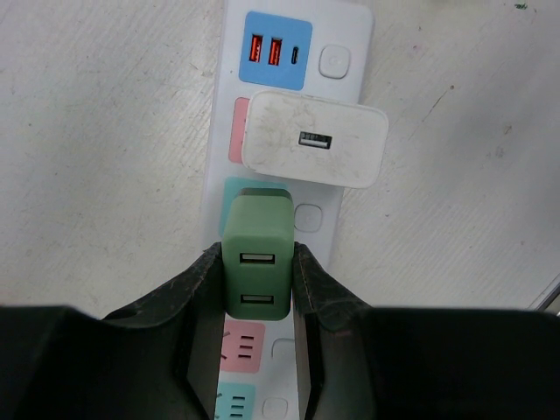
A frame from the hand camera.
**Question:** How far would I have to move to get from point column 198, row 317 to point column 341, row 150 in a straight line in cm?
**Answer:** approximately 8.1 centimeters

**Question:** If you measured from the camera, would point column 38, row 215 or point column 341, row 150 be closer?
**Answer:** point column 341, row 150

**Question:** Point column 198, row 317 vs point column 442, row 270: is the first one farther from the camera?
**Answer:** no

**Question:** Depth reading at point column 272, row 54 in cm?
**Answer:** approximately 17.5 centimeters

**Question:** Checking: how far is point column 312, row 359 from my camera right now in cm?
**Answer:** approximately 6.2 centimeters

